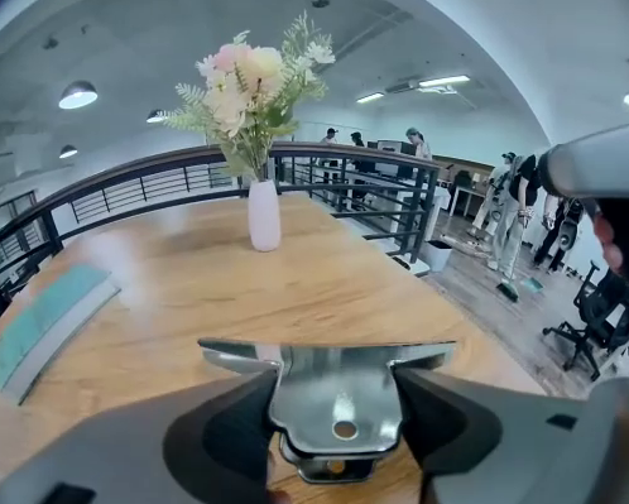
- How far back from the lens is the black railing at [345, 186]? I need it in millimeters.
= 1127
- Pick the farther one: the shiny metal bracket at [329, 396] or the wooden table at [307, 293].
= wooden table
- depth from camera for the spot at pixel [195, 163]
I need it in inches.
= 31.2
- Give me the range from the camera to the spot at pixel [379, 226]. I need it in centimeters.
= 208.1
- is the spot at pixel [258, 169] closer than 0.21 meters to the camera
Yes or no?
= no
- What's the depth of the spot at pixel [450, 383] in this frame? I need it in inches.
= 2.0
